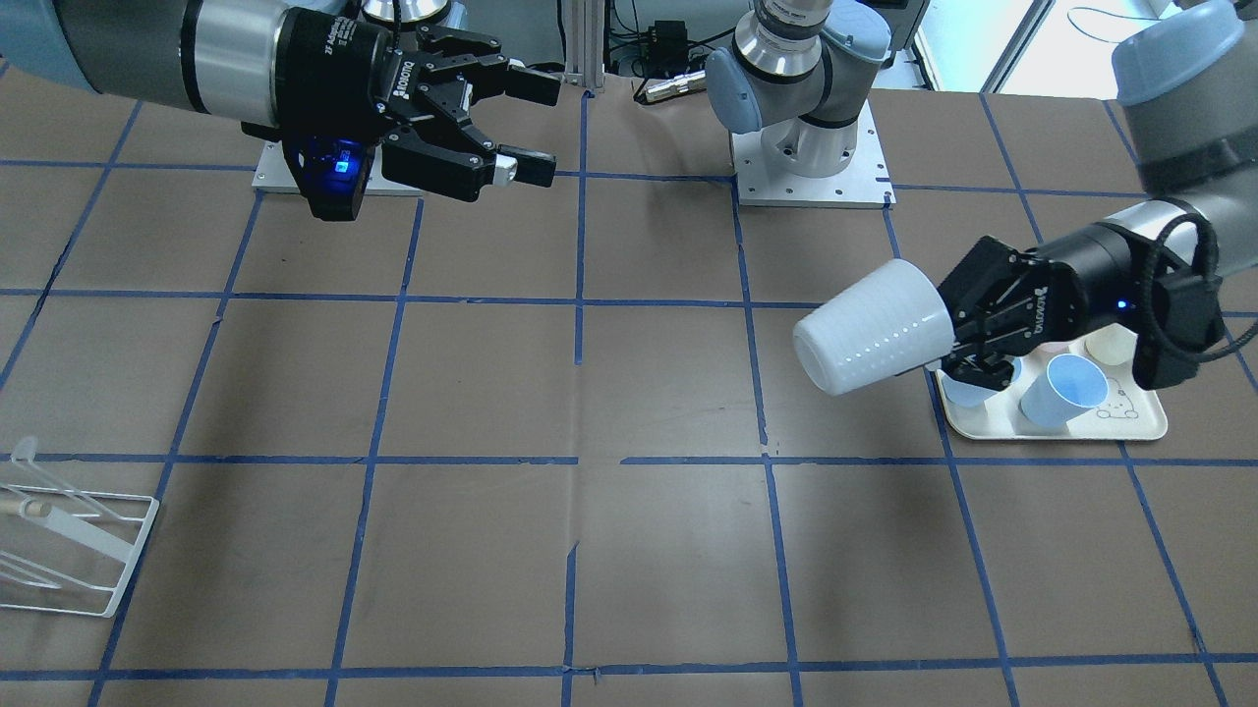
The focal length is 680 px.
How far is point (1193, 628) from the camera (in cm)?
78.4
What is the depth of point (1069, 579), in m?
0.81
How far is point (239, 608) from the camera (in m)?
0.75
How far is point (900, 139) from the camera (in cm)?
116.0
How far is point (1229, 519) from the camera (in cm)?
85.4
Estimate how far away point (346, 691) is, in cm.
71.3
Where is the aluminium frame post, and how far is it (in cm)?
(585, 66), 116.0 cm
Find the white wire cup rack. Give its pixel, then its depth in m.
(63, 549), 0.769 m
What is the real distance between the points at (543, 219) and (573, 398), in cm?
30.5
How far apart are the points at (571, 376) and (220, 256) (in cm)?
54.3
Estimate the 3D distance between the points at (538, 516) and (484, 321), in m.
0.29
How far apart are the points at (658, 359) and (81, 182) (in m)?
0.92
